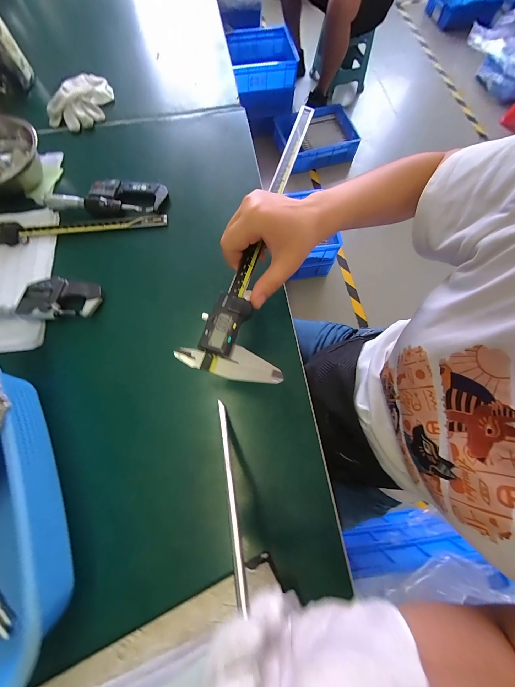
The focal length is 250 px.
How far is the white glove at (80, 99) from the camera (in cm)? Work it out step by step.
Edges: (48, 101), (114, 101)
Real span ≈ 11.3 cm
Apparent span = 114 − 48 = 66 px
Distance from the camera = focal length × real span ÷ apparent span = 250 × 11.3 ÷ 66 = 42.8 cm
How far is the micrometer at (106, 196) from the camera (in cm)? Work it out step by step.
Edges: (45, 198), (168, 198)
Real span ≈ 18.1 cm
Apparent span = 168 − 45 = 123 px
Distance from the camera = focal length × real span ÷ apparent span = 250 × 18.1 ÷ 123 = 36.8 cm
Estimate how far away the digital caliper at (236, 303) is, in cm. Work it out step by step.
Edges: (314, 110), (181, 363)
Real span ≈ 31.4 cm
Apparent span = √((314 − 181)² + (363 − 110)²) = 286 px
Distance from the camera = focal length × real span ÷ apparent span = 250 × 31.4 ÷ 286 = 27.4 cm
